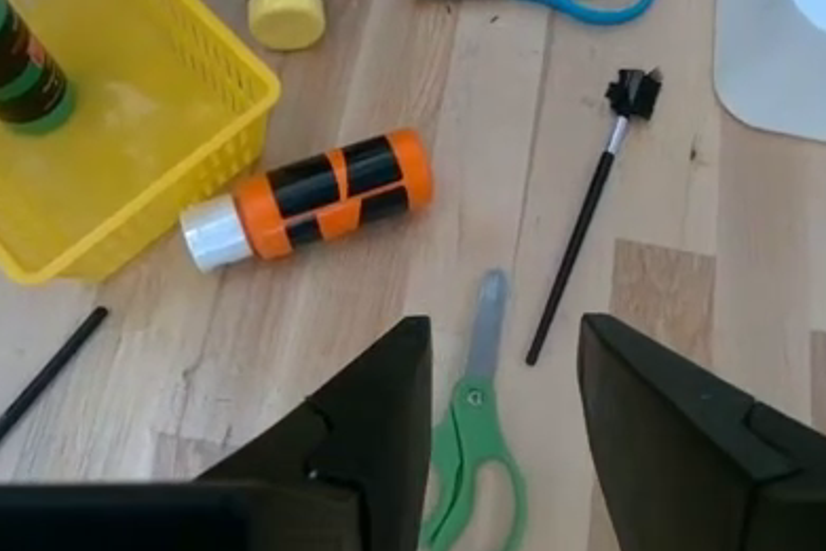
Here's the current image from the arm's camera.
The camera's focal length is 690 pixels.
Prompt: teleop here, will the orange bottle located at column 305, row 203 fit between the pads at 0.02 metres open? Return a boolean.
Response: false

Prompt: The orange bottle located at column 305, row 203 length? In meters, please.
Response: 0.098 metres

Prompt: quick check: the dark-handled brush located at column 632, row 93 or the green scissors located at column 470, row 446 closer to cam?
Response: the green scissors

